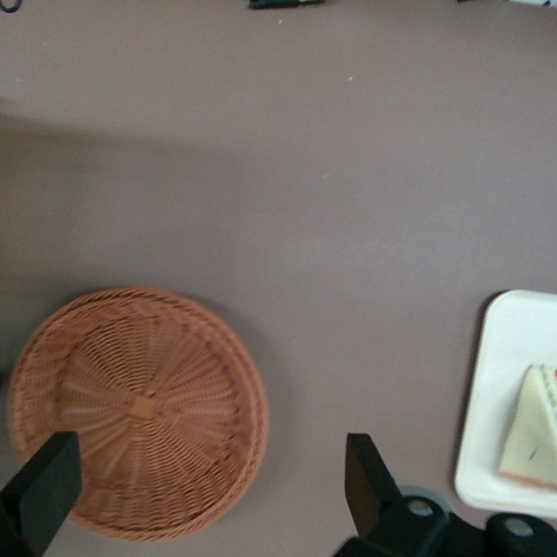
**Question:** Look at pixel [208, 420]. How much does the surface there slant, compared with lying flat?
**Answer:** 3°.

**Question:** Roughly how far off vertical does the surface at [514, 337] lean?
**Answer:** 89°.

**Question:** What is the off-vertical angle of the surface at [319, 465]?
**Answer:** 90°.

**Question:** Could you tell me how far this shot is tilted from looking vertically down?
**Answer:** 4°.

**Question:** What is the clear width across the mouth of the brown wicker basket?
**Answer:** 0.27 meters.

